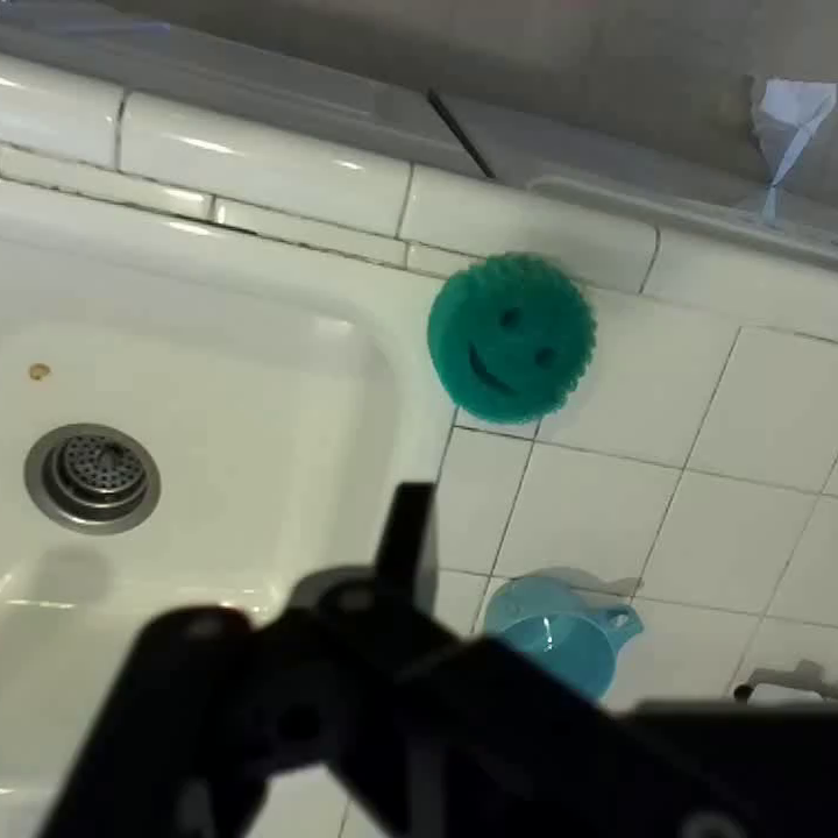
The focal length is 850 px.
Question: What's the grasp width for the metal drain at (89, 467) (centimetres)?
Answer: About 11.1 cm.

Question: Let me know the depth of the light-blue cup at (569, 636). In centimetres, please.
Answer: About 59.1 cm.

Question: Camera distance of the metal drain at (89, 467) (centimetres)?
Answer: About 75.1 cm.

Question: How far is the metal drain at (89, 467) from the light-blue cup at (569, 636) (centimetres)?
Answer: About 45.4 cm.

